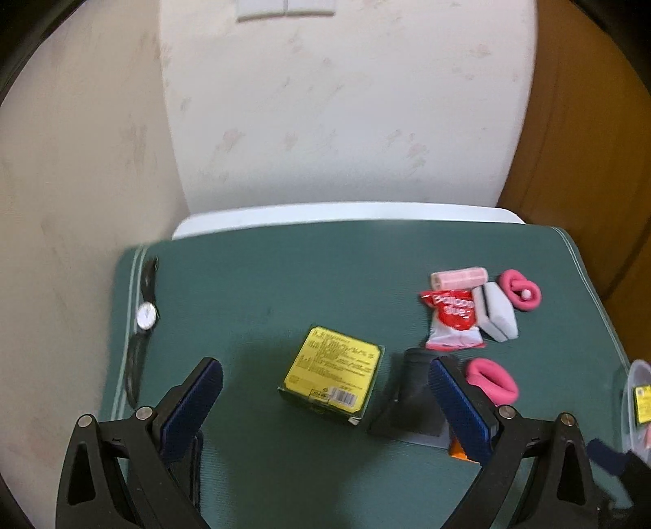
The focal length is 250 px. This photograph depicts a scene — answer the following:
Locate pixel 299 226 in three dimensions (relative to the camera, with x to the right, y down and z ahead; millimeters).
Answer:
(-32, -71, 302)

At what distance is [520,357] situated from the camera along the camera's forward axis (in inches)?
8.25

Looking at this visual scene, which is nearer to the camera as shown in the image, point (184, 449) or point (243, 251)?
point (184, 449)

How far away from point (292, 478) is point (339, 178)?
0.517 meters

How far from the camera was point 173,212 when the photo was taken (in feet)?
1.381

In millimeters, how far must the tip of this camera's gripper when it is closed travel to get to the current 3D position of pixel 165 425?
89

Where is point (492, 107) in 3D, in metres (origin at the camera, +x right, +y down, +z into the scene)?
(0.388, -0.412, 0.377)

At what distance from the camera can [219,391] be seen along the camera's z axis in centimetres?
9.8

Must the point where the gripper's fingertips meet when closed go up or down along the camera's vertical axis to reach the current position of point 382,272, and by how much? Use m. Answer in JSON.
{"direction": "up", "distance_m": 0.048}

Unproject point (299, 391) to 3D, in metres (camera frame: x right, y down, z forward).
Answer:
(-0.019, 0.076, 0.167)

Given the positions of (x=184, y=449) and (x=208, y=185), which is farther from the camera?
(x=208, y=185)

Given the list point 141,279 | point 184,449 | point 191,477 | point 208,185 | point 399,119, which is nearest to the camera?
point 184,449

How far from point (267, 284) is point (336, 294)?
0.239ft

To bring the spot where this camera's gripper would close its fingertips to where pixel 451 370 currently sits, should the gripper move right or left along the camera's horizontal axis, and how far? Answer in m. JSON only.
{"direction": "right", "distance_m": 0.052}

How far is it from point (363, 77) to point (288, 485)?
0.579m

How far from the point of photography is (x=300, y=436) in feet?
0.556

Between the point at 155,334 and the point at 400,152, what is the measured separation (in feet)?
1.773

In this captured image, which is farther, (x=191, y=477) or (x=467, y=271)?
(x=467, y=271)

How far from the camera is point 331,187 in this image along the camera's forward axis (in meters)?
0.516

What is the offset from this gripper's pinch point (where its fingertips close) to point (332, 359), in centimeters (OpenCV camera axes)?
(0.6, 2.3, 5.4)

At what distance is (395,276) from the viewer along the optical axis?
272 millimetres

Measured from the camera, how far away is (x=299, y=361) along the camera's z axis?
7.23 inches

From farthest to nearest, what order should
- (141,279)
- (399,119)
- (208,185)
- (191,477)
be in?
1. (208,185)
2. (399,119)
3. (141,279)
4. (191,477)

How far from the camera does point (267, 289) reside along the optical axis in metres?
0.257

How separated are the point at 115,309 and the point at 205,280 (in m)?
0.134

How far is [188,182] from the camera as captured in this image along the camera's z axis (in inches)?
17.65

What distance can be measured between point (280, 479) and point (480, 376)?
18.3 cm
